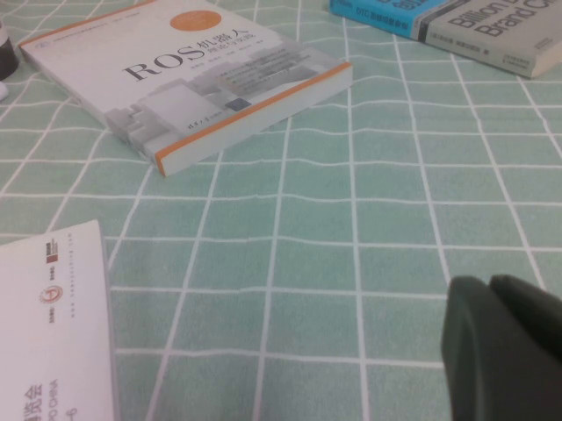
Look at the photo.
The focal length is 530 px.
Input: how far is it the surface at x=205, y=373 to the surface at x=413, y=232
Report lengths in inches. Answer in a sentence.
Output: A straight line from the surface at x=205, y=373 to the surface at x=413, y=232 would be 5.5 inches long.
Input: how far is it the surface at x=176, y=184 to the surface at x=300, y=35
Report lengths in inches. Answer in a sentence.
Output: A straight line from the surface at x=176, y=184 to the surface at x=300, y=35 would be 9.1 inches long.
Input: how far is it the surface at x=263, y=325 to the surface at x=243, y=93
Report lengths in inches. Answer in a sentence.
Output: A straight line from the surface at x=263, y=325 to the surface at x=243, y=93 would be 8.0 inches long.
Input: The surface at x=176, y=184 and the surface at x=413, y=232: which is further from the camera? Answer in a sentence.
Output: From the camera's viewpoint, the farther of the surface at x=176, y=184 and the surface at x=413, y=232 is the surface at x=176, y=184.
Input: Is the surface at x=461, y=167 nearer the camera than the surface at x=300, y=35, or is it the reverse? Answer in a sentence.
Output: Comparing the surface at x=461, y=167 with the surface at x=300, y=35, the nearer to the camera is the surface at x=461, y=167.
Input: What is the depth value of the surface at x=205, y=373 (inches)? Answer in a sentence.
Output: From the look of it, the surface at x=205, y=373 is 9.5 inches from the camera.
